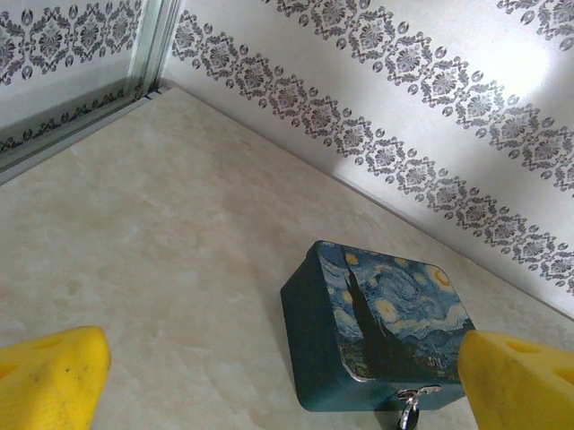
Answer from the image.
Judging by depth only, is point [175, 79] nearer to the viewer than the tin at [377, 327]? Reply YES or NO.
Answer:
NO
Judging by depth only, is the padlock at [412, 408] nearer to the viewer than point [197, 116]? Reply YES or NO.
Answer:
YES
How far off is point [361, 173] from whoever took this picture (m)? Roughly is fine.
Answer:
Estimated at 0.58 meters.
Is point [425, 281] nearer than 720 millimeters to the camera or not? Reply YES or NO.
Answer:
YES
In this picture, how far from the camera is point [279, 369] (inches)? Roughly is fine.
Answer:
I'd estimate 12 inches.
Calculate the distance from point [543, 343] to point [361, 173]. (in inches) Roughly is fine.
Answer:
My estimate is 15 inches.
